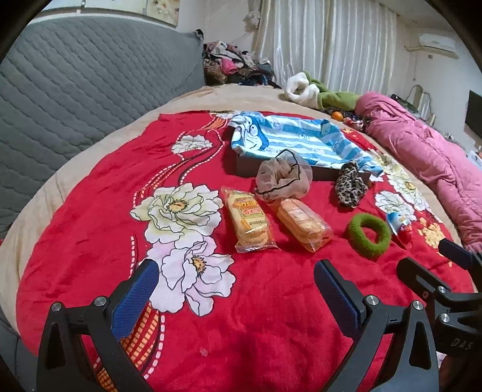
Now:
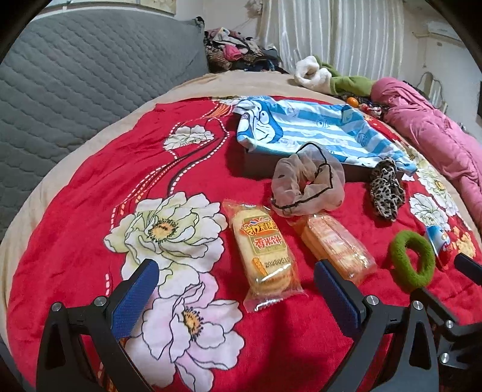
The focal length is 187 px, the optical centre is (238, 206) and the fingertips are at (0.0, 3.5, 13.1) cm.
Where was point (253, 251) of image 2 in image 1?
[241, 216]
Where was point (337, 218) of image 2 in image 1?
[305, 203]
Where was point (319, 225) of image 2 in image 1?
[289, 204]
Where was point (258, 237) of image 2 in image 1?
[245, 208]
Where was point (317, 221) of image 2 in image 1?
[288, 202]
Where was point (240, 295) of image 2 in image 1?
[232, 247]
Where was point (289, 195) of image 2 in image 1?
[268, 185]
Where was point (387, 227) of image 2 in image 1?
[349, 212]
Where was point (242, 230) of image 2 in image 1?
[234, 204]
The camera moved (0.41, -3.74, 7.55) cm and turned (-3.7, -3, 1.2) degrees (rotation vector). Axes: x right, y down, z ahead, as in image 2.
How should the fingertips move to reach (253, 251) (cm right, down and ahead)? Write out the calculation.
Match in image 1: (241, 216)
Lens distortion: small
Corrected for the turn = (241, 216) rotated by (3.7, 3, -1.2) degrees = (251, 204)
Parallax in y = 204 − 251 = -47 px
Pixels from centre = 204 − 206 = -2 px
Depth = (focal length × move down − pixels from centre × move ahead) / parallax = (187 × (-3.74) − (-2) × 7.55) / (-47) = (-699.38 − (-15.1)) / (-47) = -684.28 / (-47) = 14.6 cm
Right of the camera = (x − centre x) × depth / focal length = (253 − 238) × 14.6 / 187 = 1.2 cm
Down from the camera = (y − centre y) × depth / focal length = (251 − 206) × 14.6 / 187 = 3.5 cm
Offset = (right, down, depth) − fingertips = (1.2, 3.5, 14.6) − (0.0, 3.5, 13.1) = (1.2, 0.0, 1.5) cm
Would the fingertips close on that exact spot? maybe
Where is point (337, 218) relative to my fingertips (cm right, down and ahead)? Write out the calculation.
Match in image 1: (305, 203)
Lens distortion: noticeable, but triangulation still works here
Corrected for the turn = (305, 203) rotated by (3.7, 3, -1.2) degrees = (316, 189)
Parallax in y = 189 − 218 = -29 px
Pixels from centre = 189 − 206 = -17 px
Depth = (focal length × move down − pixels from centre × move ahead) / parallax = (187 × (-3.74) − (-17) × 7.55) / (-29) = (-699.38 − (-128.35)) / (-29) = -571.03 / (-29) = 19.7 cm
Right of the camera ≈ 11.7 cm
Down from the camera ≈ 1.4 cm
Offset = (right, down, depth) − fingertips = (11.7, 1.4, 19.7) − (0.0, 3.5, 13.1) = (11.7, -2.1, 6.6) cm
Would the fingertips close on that exact spot? no
